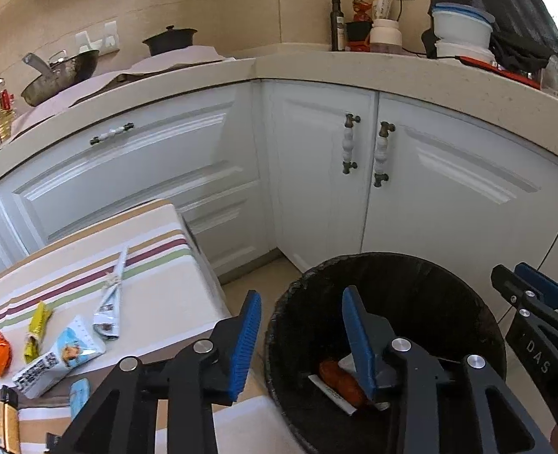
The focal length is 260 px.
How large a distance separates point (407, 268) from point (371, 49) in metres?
0.759

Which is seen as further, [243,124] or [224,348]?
[243,124]

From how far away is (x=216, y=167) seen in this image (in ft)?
2.359

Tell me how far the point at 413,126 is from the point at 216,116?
50.1 cm

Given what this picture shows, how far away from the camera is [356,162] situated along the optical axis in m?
0.473

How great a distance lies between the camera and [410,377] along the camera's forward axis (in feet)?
0.188

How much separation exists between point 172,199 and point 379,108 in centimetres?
57.9

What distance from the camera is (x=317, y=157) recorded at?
1.883 feet

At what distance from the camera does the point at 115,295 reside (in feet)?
0.651

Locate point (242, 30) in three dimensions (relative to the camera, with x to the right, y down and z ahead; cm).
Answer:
(-16.5, -78.2, 80.8)

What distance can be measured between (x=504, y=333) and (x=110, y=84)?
38.93 inches

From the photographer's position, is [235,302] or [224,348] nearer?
[224,348]

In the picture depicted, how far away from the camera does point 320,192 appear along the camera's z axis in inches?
24.42

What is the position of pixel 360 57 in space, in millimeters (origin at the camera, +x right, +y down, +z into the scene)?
(122, -268, 327)

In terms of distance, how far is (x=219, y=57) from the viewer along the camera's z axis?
0.612 metres

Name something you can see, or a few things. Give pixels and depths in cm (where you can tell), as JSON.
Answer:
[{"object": "yellow wrapper", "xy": [37, 329]}, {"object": "striped tabletop", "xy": [163, 283], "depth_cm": 21.9}, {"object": "blue-white snack bag", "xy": [56, 363]}, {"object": "lighter", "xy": [7, 422]}, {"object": "silver sachet", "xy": [110, 300], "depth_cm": 19.2}, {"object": "orange wrapper", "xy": [338, 377], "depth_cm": 33.5}]

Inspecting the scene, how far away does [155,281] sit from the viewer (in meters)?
0.220

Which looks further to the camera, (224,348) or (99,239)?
(99,239)
